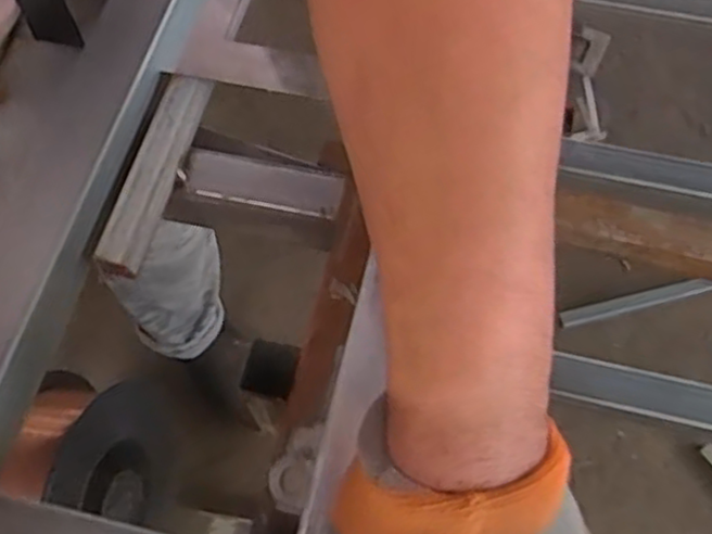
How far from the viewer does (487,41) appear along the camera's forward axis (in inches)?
10.29

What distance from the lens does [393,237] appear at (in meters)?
0.267

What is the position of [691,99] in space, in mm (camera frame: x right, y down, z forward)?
(634, -318, 1392)

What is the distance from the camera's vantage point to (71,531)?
335 mm

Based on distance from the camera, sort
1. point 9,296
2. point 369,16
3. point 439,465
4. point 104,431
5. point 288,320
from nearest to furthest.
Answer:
point 439,465 < point 369,16 < point 9,296 < point 104,431 < point 288,320

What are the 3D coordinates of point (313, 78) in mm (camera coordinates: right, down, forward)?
(-25, -110, 435)

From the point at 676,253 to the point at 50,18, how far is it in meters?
0.438

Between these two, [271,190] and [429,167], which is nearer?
[429,167]

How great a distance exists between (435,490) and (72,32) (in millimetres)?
410

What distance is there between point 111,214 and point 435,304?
0.225m

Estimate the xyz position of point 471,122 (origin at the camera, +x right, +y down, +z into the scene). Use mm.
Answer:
(41, -51, 261)

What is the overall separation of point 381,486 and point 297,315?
97.8cm

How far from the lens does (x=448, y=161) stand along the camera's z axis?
26.1 centimetres

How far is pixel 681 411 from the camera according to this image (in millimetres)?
357

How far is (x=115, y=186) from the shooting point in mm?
415

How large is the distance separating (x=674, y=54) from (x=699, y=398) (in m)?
1.200

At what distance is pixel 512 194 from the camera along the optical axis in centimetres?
25.9

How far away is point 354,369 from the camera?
363 millimetres

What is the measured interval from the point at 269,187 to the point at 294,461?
6.01 inches

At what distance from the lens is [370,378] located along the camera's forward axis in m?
0.360

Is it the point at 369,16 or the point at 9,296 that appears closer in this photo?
the point at 369,16

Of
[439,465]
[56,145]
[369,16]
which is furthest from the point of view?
[56,145]

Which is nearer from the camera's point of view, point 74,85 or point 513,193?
point 513,193
